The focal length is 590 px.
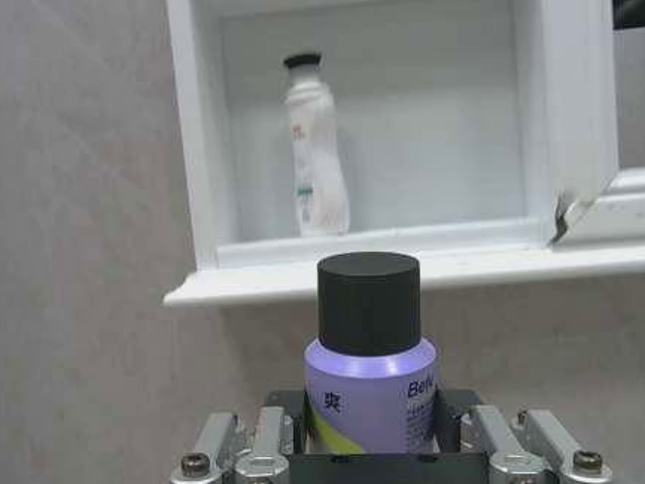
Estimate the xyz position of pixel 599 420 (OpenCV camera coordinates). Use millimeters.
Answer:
(272, 176, 557)

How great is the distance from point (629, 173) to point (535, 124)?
0.271 ft

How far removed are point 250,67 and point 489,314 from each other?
0.327 m

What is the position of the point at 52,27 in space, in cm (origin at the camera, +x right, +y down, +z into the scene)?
(-26.2, -20.8, 58.3)

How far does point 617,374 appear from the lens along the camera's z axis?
552 millimetres

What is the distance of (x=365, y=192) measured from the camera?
0.560 meters

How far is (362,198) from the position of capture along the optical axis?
56.1 cm

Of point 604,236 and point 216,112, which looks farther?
point 216,112

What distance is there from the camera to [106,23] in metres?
0.579

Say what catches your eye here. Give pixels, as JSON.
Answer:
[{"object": "black cap", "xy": [368, 304]}]

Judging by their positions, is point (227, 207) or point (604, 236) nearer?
point (604, 236)

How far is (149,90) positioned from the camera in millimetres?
578

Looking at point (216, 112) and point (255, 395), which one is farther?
point (255, 395)

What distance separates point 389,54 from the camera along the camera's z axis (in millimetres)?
550

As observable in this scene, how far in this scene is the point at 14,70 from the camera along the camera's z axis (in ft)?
1.933

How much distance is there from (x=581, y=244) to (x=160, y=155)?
1.288 feet

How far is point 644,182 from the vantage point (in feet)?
1.428

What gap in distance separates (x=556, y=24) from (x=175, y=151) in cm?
35.6
